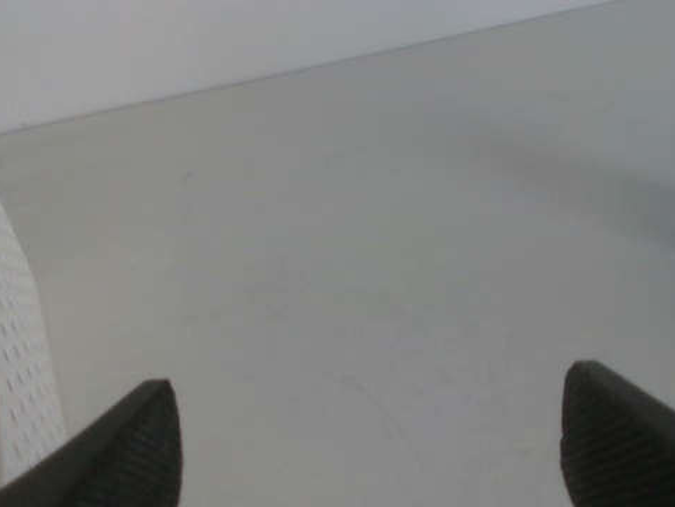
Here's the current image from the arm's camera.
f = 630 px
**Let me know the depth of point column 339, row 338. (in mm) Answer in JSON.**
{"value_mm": 395}

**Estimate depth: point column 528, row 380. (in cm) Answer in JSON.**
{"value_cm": 36.6}

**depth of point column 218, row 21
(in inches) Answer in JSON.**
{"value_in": 21.9}

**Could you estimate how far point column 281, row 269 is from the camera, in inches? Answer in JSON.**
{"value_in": 17.3}

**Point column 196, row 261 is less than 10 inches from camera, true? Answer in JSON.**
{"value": false}

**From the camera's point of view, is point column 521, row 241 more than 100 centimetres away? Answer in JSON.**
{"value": false}

